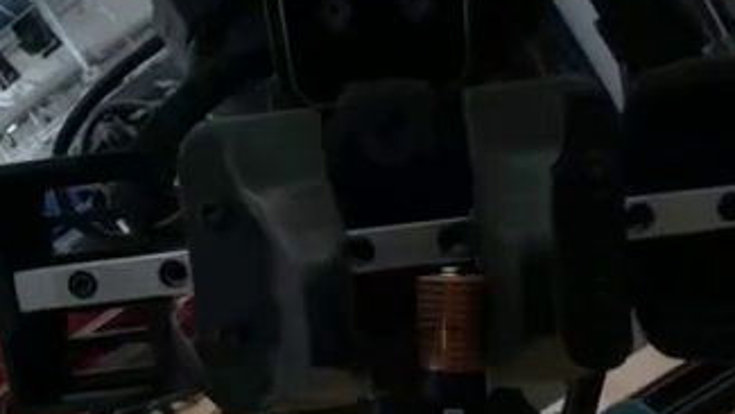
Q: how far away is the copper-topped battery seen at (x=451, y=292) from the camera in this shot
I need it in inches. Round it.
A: Around 4 in.
